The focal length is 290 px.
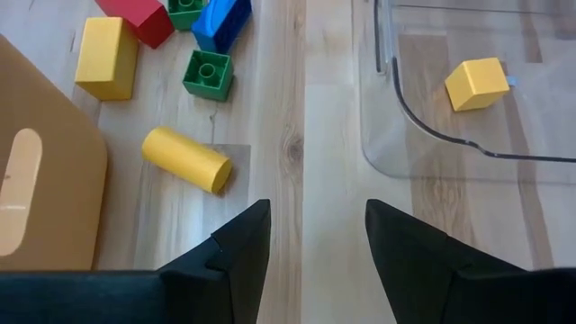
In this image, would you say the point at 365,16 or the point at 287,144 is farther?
the point at 365,16

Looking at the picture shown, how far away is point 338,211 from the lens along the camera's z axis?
0.771ft

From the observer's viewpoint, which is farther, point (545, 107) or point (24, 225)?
point (545, 107)

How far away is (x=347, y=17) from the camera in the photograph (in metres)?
0.284

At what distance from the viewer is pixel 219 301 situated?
0.058m

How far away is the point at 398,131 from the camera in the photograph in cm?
25.0

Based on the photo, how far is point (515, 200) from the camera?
0.239 m

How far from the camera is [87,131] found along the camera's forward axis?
20.4 cm

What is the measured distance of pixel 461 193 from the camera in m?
0.239

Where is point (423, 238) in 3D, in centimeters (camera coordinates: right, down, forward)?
(3.4, 1.9, 7.4)

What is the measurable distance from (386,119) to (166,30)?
0.214m

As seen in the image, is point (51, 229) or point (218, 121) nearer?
point (51, 229)

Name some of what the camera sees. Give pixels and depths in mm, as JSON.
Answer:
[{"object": "yellow cylinder", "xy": [186, 159], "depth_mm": 214}]

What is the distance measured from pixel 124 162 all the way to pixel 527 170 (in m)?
0.337

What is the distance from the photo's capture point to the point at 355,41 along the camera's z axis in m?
0.276

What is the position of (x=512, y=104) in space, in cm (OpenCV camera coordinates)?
(20.1, -5.4, 26.1)

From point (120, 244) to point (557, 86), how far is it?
403 millimetres

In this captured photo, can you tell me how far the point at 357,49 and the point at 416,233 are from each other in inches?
9.31
